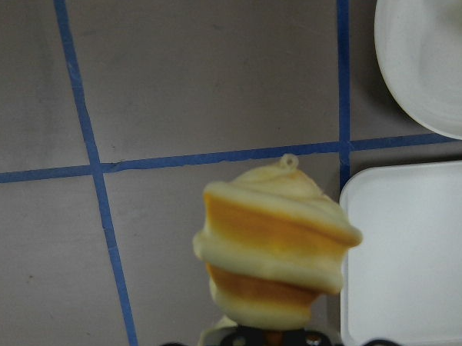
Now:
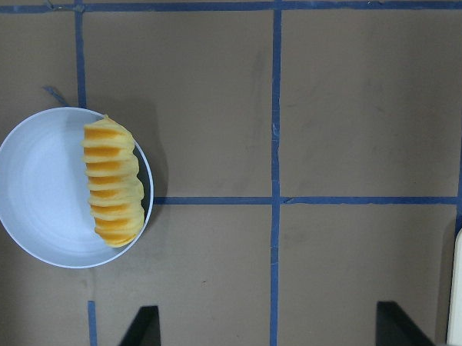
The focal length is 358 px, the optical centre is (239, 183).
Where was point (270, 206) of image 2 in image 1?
[90, 177]
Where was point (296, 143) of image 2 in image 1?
[106, 88]
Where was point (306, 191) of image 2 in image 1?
[134, 153]
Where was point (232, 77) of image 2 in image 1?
out of view
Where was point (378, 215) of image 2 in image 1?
[236, 176]
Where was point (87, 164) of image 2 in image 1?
out of view
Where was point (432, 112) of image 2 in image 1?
[292, 23]
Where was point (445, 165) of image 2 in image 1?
[318, 100]
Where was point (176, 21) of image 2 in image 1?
out of view
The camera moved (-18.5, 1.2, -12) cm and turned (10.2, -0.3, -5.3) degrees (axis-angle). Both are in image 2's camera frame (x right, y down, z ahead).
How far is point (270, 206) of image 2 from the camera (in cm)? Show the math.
Match in image 1: (90, 177)
Lens distortion: small
Corrected for the turn = (90, 177) rotated by (-10.2, 0.3, 5.3) degrees = (89, 227)
Disparity in x = 89 - 270 = -181 px
Pixels from centre = 89 - 239 = -150 px
Depth = (focal length × move right - pixels from centre × move ahead) / disparity = (358 × (-18.5) - (-150) × (-12)) / (-181) = (-6623 - 1800) / (-181) = -8423 / (-181) = 46.5 cm
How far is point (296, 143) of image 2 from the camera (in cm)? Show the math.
Match in image 1: (106, 88)
Lens distortion: small
Corrected for the turn = (106, 88) rotated by (-10.2, 0.3, 5.3) degrees = (119, 143)
Disparity in x = 119 - 296 = -177 px
Pixels from centre = 119 - 239 = -120 px
Depth = (focal length × move right - pixels from centre × move ahead) / disparity = (358 × (-18.5) - (-120) × (-12)) / (-177) = (-6623 - 1440) / (-177) = -8063 / (-177) = 45.6 cm
